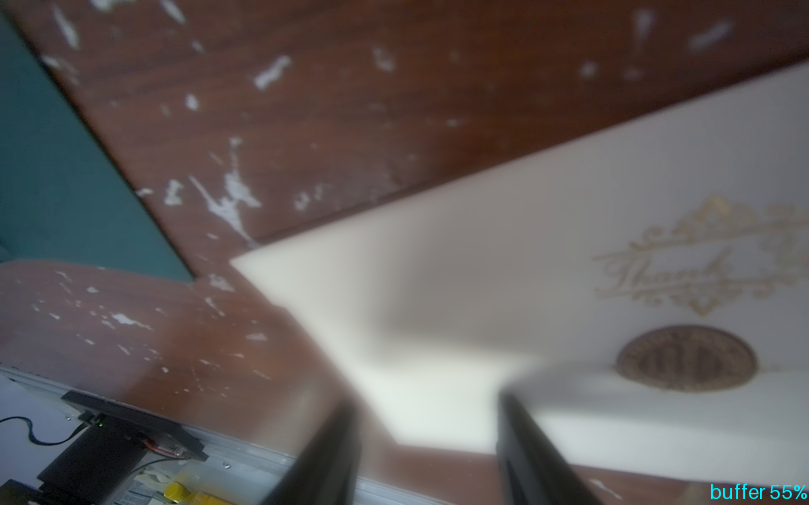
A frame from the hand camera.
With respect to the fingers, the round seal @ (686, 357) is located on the right.
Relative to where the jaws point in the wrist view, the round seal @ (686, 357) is 3.5 cm up.
